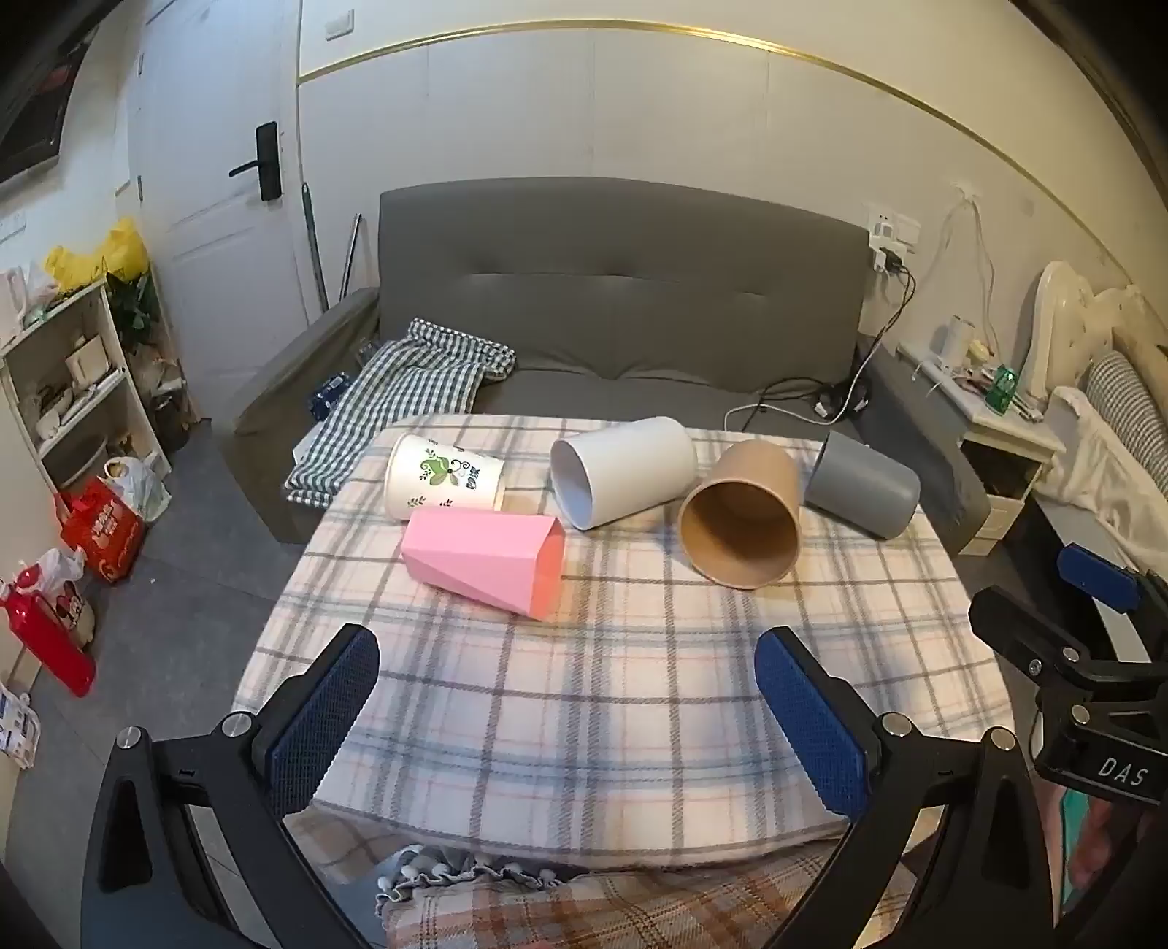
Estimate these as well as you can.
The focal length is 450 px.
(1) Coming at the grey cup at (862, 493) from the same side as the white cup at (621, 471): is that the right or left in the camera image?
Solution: Left
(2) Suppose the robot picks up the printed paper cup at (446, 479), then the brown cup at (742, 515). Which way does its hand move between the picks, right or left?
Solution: Right
